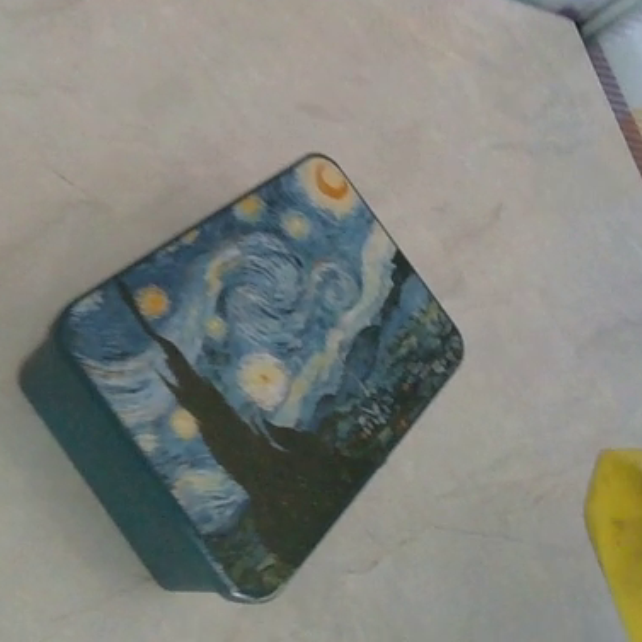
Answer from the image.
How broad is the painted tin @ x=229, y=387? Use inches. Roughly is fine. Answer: 5 inches.
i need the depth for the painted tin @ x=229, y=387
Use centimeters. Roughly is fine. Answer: 26 centimeters.
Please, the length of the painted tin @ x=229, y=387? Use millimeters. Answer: 180 millimeters.
